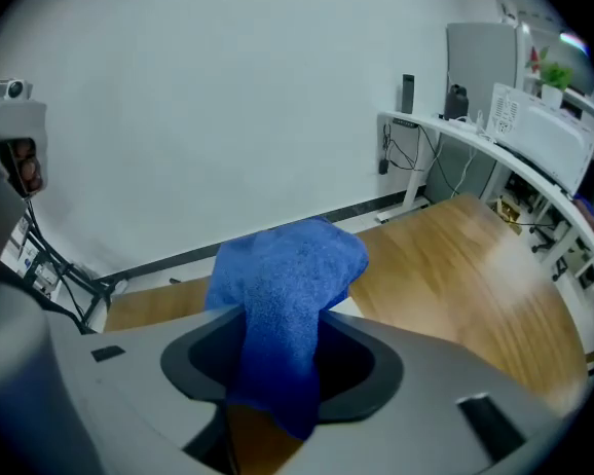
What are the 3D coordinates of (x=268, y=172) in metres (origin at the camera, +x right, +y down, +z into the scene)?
(-0.160, -0.378, 0.848)

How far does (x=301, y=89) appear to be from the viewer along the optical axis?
56.2cm

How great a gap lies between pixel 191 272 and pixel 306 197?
3.783 feet

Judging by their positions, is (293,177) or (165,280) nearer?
(293,177)

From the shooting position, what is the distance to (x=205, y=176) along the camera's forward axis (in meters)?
0.747

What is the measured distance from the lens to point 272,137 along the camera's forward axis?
2.319 feet

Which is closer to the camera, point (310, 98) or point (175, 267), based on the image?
point (310, 98)

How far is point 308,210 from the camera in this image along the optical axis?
45.45 inches

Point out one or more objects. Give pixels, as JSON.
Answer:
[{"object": "wooden counter", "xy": [473, 267]}, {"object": "blue cloth", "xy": [287, 263]}]

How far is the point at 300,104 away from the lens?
614 millimetres

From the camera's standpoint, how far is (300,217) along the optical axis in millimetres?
1186

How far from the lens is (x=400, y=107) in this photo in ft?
2.160

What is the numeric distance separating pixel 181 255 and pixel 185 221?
392 millimetres

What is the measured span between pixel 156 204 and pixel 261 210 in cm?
70.0

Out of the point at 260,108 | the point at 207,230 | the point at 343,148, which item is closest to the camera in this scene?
the point at 260,108

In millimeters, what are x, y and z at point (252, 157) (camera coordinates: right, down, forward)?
(-236, -429, 757)

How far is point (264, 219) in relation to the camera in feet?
3.630

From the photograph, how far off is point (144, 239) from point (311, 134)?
4.604 feet
